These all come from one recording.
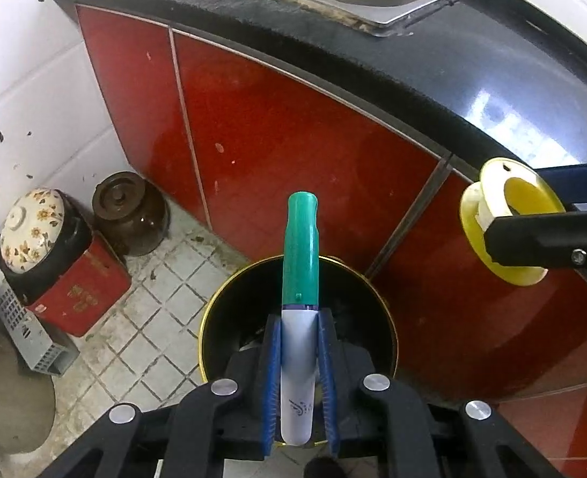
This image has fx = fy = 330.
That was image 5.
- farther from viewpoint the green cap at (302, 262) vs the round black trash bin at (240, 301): round black trash bin
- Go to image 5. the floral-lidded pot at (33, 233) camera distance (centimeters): 56.9
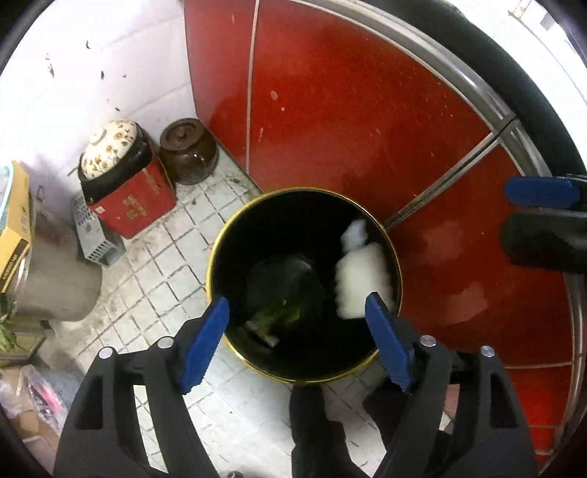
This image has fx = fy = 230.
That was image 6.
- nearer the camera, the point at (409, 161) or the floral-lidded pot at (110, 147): point at (409, 161)
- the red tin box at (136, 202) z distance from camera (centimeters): 57.5
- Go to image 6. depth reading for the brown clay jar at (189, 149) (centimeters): 63.8
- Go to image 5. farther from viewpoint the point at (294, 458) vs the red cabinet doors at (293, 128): point at (294, 458)
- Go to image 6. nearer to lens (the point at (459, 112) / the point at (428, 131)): point at (459, 112)
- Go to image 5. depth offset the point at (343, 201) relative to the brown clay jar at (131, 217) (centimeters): -37.5
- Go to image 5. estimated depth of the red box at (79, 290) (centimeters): 68.8
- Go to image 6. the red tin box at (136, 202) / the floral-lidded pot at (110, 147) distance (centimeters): 20.2
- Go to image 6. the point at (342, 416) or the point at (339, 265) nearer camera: point at (339, 265)
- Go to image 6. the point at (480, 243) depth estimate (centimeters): 20.4
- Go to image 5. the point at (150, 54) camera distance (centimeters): 42.9
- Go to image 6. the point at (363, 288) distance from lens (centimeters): 34.7
